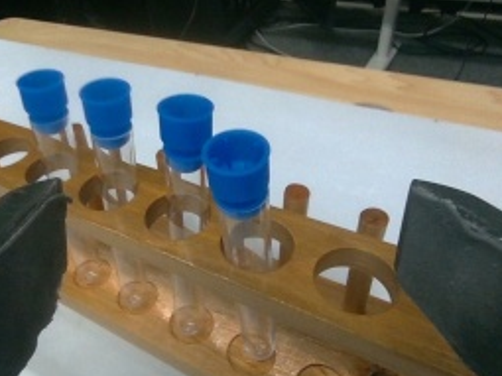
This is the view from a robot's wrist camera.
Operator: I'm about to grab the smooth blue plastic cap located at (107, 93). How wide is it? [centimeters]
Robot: 1.4 cm
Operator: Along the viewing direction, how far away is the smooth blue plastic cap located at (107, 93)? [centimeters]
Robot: 13.5 cm
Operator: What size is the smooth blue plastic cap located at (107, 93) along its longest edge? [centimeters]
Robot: 2.2 cm
